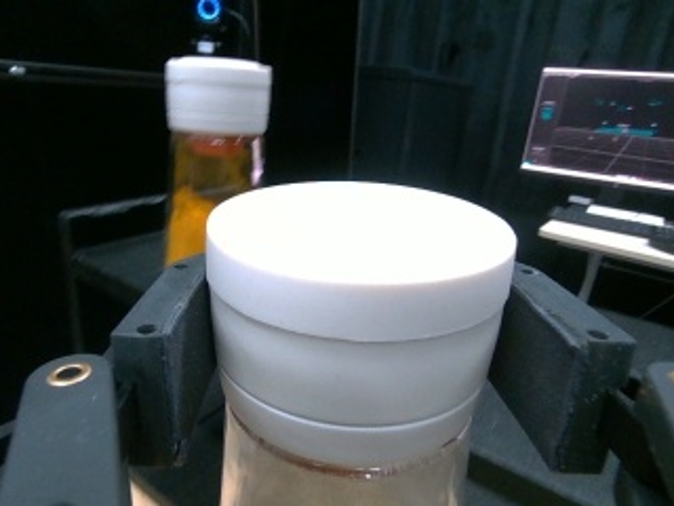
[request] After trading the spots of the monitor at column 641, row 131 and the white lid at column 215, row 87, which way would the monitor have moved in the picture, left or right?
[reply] left
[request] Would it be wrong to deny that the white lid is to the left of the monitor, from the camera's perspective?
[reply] yes
